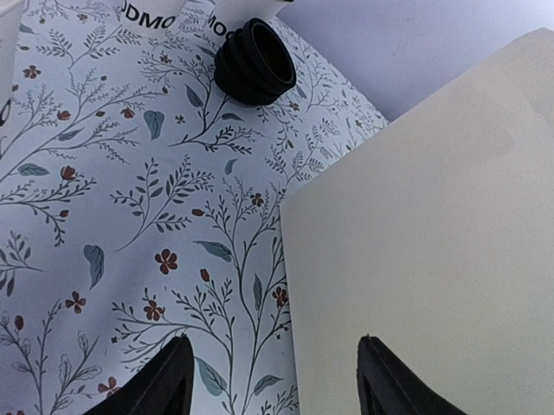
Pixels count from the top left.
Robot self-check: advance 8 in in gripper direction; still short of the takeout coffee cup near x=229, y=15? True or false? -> true
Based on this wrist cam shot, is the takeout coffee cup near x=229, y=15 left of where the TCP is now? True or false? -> true
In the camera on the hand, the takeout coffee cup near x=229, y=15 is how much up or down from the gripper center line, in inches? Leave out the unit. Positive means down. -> -6.4
